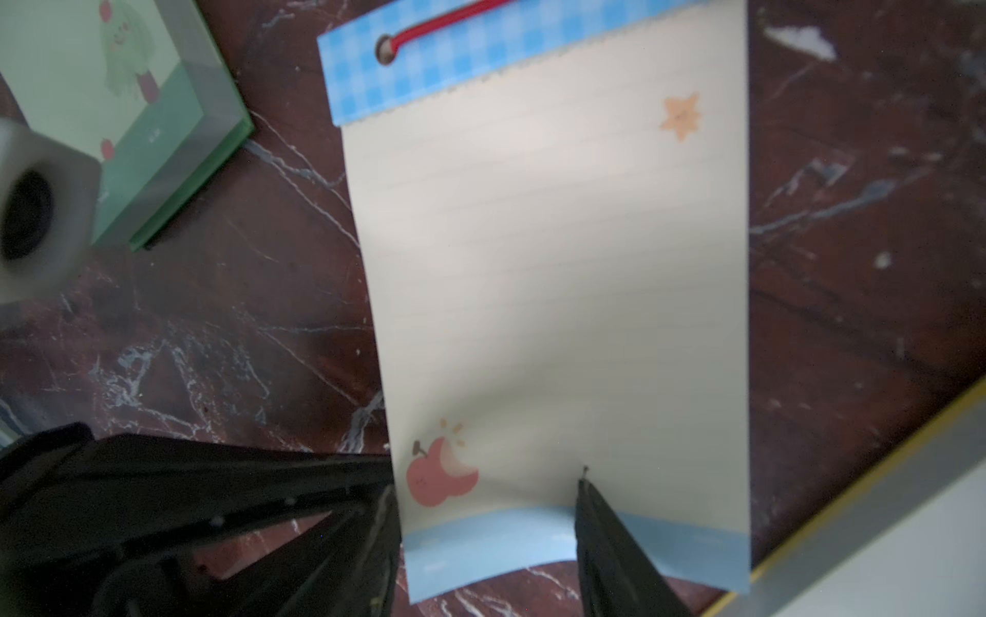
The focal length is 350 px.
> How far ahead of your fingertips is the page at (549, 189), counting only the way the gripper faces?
2.1 cm.
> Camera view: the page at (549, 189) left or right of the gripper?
Right.
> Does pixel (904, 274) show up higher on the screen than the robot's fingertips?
Yes.
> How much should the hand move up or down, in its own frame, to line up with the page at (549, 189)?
7.4 cm up.
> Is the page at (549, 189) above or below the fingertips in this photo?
Above.
